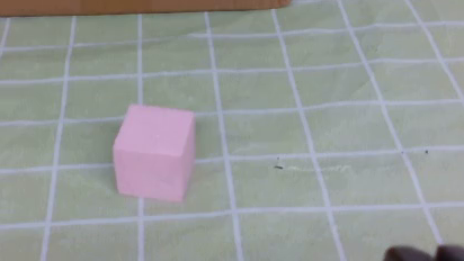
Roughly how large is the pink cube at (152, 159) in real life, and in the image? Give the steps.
Actual span ≈ 4.7 cm
Edges: (147, 197), (160, 107)
Apparent span = √((160 − 147)² + (197 − 107)²) = 91 px
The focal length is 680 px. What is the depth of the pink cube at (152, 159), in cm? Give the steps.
Distance from the camera = focal length × actual span / apparent span = 680 × 4.7 / 91 = 35.1 cm
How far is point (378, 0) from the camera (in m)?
0.486
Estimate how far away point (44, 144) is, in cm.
38.7
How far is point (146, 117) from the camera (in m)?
0.351
